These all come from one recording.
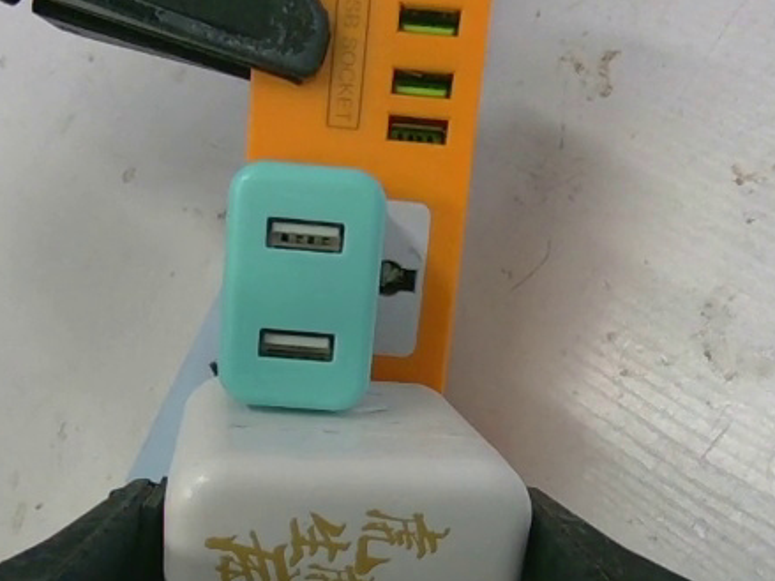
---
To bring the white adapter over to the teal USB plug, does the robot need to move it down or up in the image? up
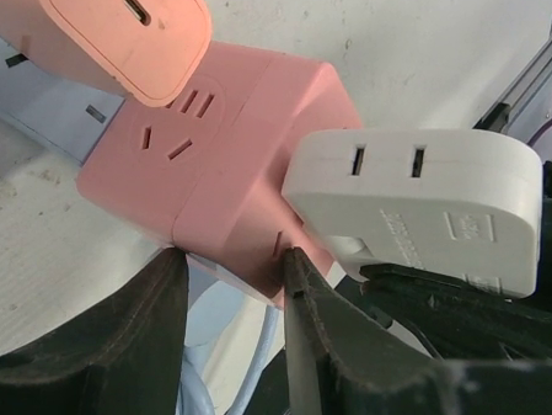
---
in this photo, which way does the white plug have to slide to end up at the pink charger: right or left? left
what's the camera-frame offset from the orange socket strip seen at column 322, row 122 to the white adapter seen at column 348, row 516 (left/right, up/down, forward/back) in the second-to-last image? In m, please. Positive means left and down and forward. -0.006, +0.076, -0.051
